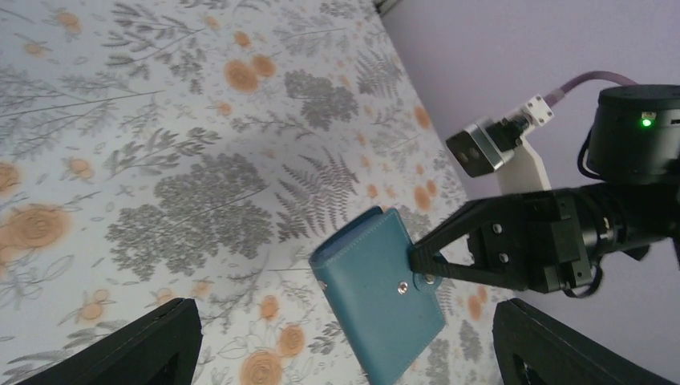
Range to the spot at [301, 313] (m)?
0.345
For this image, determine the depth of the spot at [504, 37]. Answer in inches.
23.8
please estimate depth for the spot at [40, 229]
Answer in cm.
23.2
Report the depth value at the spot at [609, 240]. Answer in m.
0.241
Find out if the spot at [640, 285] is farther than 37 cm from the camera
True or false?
True
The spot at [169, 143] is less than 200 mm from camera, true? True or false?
False
